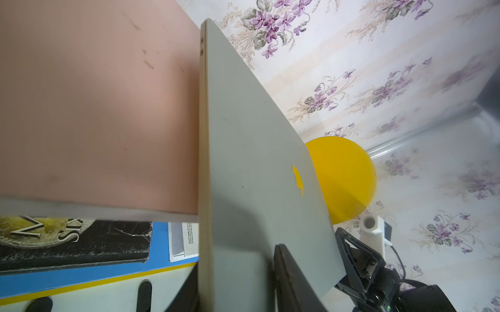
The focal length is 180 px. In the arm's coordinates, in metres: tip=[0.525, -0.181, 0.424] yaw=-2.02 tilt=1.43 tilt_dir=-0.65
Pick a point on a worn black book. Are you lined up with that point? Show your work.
Worn black book: at (42, 244)
Spot straight below the gripper: (247, 252)
Offset right in the image ≈ -0.048 m
Offset up in the image ≈ 0.050 m
Image right, in the arm's axes = (cos(yaw), sin(yaw)) = (cos(-2.02), sin(-2.02)) = (-0.434, -0.901)
Image up, in the arm's axes = (-sin(yaw), cos(yaw)) = (0.901, -0.434)
Move = offset right × image right + offset up × image up = -0.048 × (-0.434, -0.901) + 0.050 × (0.901, -0.434) = (0.066, 0.022) m
New position = tip + move = (0.525, -0.181) + (0.066, 0.022) = (0.591, -0.159) m
Length of the move = √(0.066² + 0.022²) = 0.070 m
Lined up (within 0.02 m)? 0.070 ≥ 0.02, so no
